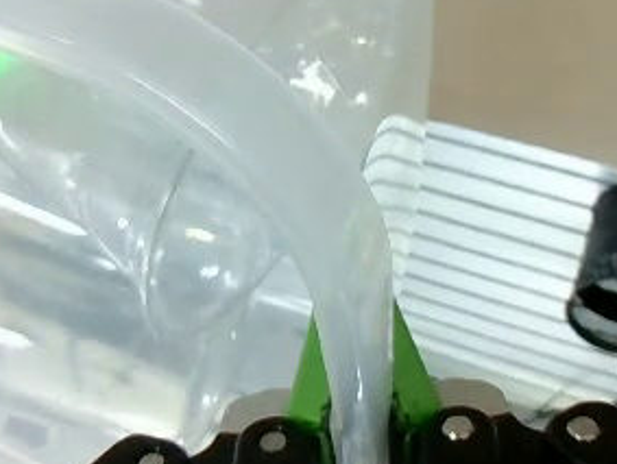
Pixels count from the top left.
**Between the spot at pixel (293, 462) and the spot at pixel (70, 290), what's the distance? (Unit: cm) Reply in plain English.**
In the real scene, the spot at pixel (293, 462) and the spot at pixel (70, 290) are separated by 16.7 centimetres, point to point.

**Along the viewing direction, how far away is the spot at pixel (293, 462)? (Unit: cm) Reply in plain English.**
Along the camera's viewing axis, the spot at pixel (293, 462) is 10.6 centimetres out.

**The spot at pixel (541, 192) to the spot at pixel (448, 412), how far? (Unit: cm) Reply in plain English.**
Going straight from the spot at pixel (541, 192) to the spot at pixel (448, 412) covers 50.5 centimetres.

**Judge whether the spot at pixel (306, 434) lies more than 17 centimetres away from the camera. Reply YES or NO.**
NO

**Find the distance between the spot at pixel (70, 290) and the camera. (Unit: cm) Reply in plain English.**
The camera is separated from the spot at pixel (70, 290) by 25.4 centimetres.

